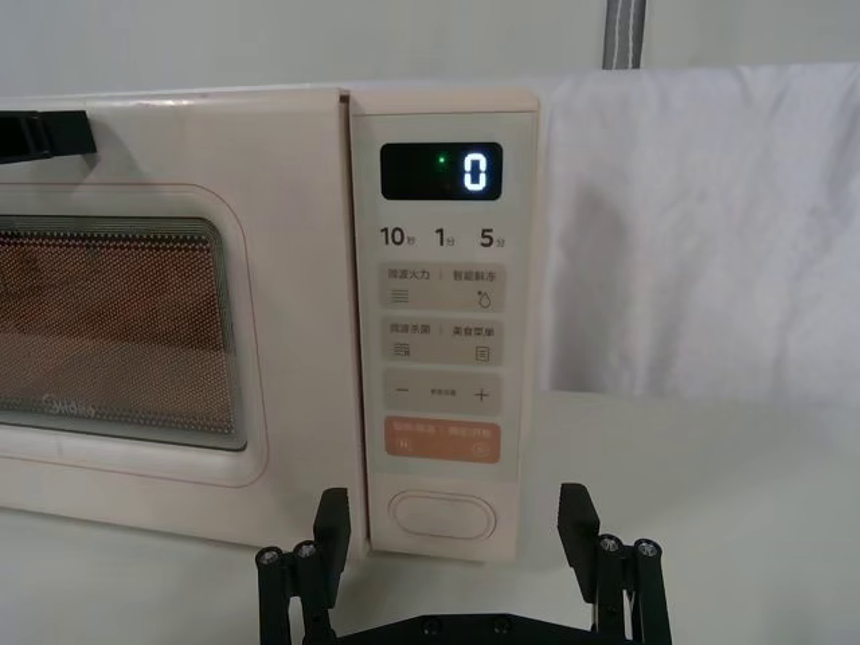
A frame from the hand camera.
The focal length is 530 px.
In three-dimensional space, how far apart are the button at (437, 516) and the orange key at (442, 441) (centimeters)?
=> about 4.7 cm
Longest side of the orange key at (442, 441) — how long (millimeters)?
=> about 59 mm
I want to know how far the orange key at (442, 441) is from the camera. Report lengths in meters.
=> about 0.267 m
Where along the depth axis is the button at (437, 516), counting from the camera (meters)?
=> about 0.283 m
